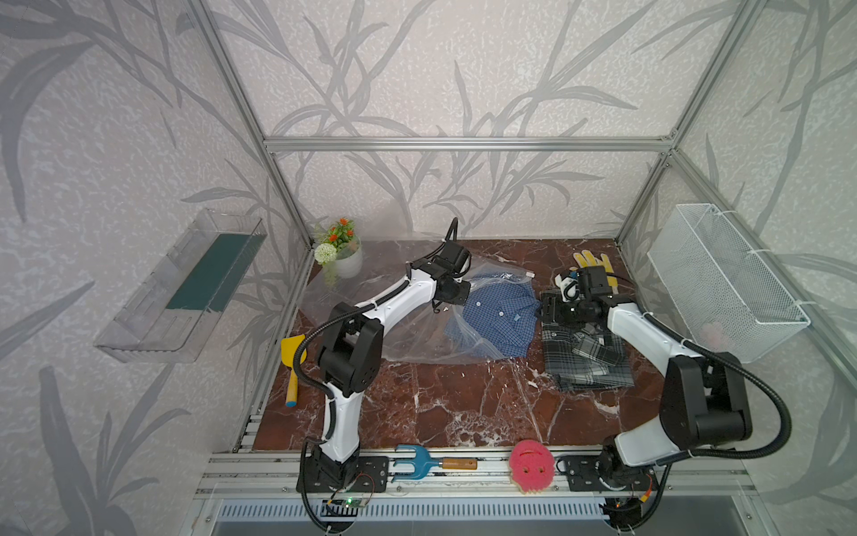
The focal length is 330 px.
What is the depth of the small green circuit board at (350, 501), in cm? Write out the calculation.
Actual size ≈ 8.1 cm
Endpoints: (332, 501), (368, 501)
Apparent size = 368 - 332 = 36 px
Depth = focal length * actual size / apparent size = 330 * 8.1 / 36 = 74.2 cm
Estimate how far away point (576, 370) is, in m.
0.887
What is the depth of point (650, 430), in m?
0.558
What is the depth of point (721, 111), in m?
0.820
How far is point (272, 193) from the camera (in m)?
1.048
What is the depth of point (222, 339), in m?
0.823
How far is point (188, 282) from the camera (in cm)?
69.3
